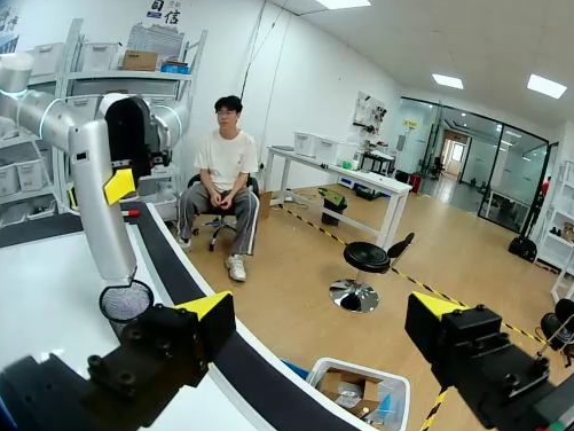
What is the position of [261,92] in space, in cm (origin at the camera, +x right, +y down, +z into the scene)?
(-35.6, -156.4, 279.6)

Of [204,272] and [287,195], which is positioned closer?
[204,272]

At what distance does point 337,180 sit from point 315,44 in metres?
2.653

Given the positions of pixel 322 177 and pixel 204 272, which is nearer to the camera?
pixel 204 272

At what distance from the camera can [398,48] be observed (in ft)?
9.969

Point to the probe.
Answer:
(105, 219)

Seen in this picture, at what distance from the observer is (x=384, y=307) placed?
156.0cm

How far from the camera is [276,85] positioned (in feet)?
9.500

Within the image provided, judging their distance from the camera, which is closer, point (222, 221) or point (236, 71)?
point (222, 221)

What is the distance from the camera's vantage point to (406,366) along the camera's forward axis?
3.481 ft

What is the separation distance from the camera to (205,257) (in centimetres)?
190.5

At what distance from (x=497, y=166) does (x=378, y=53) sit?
13.023 feet

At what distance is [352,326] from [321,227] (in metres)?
1.484

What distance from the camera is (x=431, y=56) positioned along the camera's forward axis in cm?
287.2

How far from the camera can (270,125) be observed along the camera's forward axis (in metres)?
3.104

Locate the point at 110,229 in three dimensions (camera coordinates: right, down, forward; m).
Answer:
(-0.189, 0.016, 0.207)

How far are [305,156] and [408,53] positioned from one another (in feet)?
9.665

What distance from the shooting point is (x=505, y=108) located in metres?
3.478
